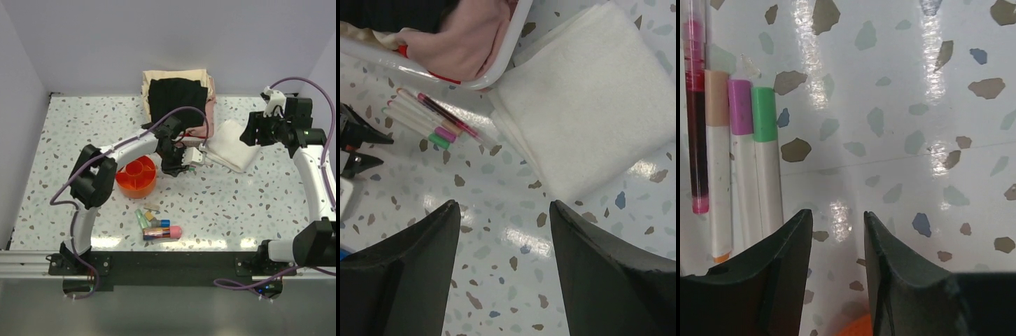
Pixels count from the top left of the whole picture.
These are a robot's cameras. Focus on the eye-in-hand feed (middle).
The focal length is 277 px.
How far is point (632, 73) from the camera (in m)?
0.308
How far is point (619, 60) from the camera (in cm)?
31.2
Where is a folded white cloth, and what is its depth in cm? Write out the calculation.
Pixel: (592, 105)
Endpoints: (517, 151), (653, 55)
Apparent size = √((653 − 517)² + (151 − 55)²) = 166 px
Actual size ≈ 19.1 cm
Depth = focal length × actual size ÷ apparent size = 277 × 19.1 ÷ 166 = 31.9 cm
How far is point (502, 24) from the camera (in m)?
0.268
